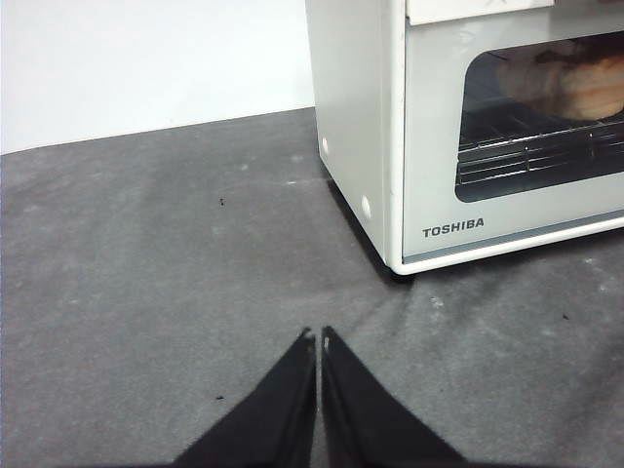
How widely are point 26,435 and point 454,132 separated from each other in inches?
11.34

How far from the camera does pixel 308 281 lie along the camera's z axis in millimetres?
334

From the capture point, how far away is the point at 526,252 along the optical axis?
34.0 centimetres

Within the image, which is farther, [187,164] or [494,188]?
[187,164]

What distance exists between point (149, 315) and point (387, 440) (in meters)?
0.281

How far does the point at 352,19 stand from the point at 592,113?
15.6 centimetres

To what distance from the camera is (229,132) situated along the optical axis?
634 millimetres

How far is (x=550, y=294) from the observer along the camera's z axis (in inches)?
11.75

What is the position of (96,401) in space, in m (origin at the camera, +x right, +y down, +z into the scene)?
(-0.129, 0.097, 0.258)

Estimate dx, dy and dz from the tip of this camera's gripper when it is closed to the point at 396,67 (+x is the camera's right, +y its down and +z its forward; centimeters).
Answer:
(3.8, -10.9, 8.6)

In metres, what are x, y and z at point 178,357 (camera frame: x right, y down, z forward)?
(-0.089, 0.078, 0.281)

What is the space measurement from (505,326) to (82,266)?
1.093ft

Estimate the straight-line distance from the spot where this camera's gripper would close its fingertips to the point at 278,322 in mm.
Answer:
172

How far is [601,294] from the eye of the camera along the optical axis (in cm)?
29.4

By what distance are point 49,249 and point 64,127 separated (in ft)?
1.023

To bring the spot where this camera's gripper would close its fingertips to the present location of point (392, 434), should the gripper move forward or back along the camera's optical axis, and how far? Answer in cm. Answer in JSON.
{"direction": "back", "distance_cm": 6.2}

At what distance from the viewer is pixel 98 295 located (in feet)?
1.120

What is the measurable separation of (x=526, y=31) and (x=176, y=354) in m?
0.270

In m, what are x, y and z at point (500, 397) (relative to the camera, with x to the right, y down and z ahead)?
(0.097, 0.087, 0.237)

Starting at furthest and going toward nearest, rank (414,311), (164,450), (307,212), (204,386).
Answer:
(307,212) → (414,311) → (204,386) → (164,450)

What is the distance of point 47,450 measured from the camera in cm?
23.3

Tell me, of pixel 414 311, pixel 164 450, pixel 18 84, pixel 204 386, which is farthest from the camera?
pixel 18 84

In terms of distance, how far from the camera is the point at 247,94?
2.182 ft

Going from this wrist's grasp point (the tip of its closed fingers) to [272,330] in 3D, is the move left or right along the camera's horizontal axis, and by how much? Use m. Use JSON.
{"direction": "left", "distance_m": 0.031}

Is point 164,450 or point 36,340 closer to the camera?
point 164,450

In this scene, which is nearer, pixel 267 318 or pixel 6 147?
pixel 267 318

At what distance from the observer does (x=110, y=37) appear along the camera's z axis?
1.942ft
